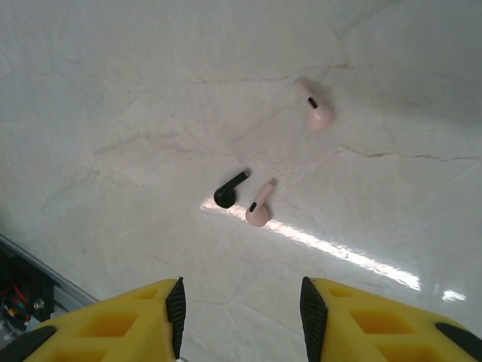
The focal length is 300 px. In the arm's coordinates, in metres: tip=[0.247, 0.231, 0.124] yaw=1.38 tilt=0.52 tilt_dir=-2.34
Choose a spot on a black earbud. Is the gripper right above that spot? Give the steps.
Black earbud: at (224, 195)
Going straight down, the gripper lands at: (317, 206)
Offset right in the picture: about -0.065 m
Offset up in the picture: about 0.004 m
Picture right, in the arm's axes = (cos(yaw), sin(yaw)) = (cos(1.38), sin(1.38)) = (0.190, 0.982)
Picture up, in the arm's axes = (-sin(yaw), cos(yaw)) = (-0.982, 0.190)
Move = offset right * picture right + offset up * picture up = -0.065 * (0.190, 0.982) + 0.004 * (-0.982, 0.190) = (-0.016, -0.063) m
Target = tip + move = (0.247, 0.231) + (-0.016, -0.063) = (0.231, 0.168) m
Distance to move = sqrt((-0.016)^2 + (-0.063)^2) = 0.065 m
Lined up (within 0.02 m)? 0.065 >= 0.02, so no
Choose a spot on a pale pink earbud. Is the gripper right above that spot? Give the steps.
Pale pink earbud: at (321, 115)
Going straight down, the gripper lands at: (317, 206)
Offset right in the picture: about 0.003 m
Offset up in the picture: about 0.059 m
Picture right, in the arm's axes = (cos(yaw), sin(yaw)) = (cos(1.38), sin(1.38)) = (0.190, 0.982)
Picture up, in the arm's axes = (-sin(yaw), cos(yaw)) = (-0.982, 0.190)
Move = offset right * picture right + offset up * picture up = 0.003 * (0.190, 0.982) + 0.059 * (-0.982, 0.190) = (-0.057, 0.014) m
Target = tip + move = (0.247, 0.231) + (-0.057, 0.014) = (0.190, 0.245) m
Distance to move = sqrt((-0.057)^2 + 0.014^2) = 0.059 m
Lined up (within 0.02 m)? 0.059 >= 0.02, so no
